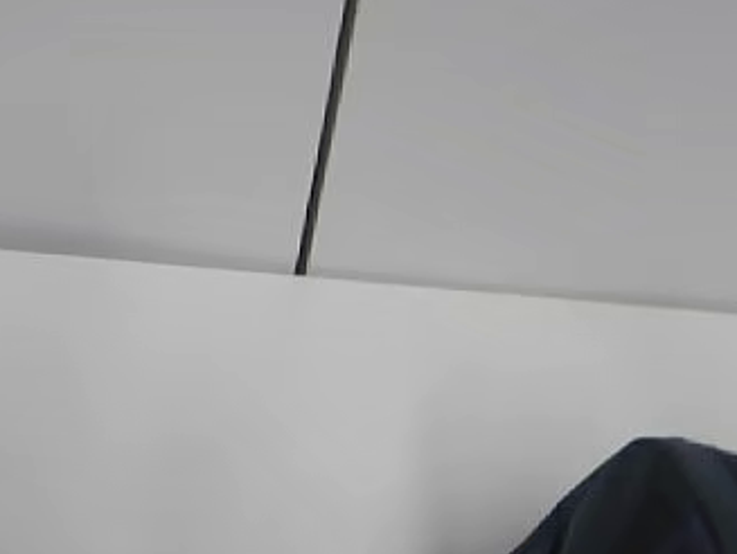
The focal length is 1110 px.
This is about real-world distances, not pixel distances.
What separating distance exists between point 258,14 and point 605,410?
214mm

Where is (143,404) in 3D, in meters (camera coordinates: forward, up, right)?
(0.439, -0.049, -0.086)

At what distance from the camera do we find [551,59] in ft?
1.389

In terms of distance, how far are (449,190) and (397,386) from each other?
0.086 metres

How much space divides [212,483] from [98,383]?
6.1 cm

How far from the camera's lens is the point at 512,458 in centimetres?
44.5

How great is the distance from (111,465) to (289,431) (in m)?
0.066

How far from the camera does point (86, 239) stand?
48.8 cm

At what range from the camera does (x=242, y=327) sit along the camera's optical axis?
468mm

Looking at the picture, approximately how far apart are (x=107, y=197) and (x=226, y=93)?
0.075 metres

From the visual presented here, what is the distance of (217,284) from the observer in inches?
18.92

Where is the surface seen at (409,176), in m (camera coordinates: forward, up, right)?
(0.464, 0.042, 0.017)

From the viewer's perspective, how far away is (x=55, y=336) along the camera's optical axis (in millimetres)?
451

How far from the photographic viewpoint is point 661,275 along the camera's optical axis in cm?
51.3

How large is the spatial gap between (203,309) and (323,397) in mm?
63

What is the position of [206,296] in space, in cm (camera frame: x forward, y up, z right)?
(47.6, -0.8, -6.7)

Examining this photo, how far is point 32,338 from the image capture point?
1.472 ft

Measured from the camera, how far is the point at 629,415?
466 millimetres
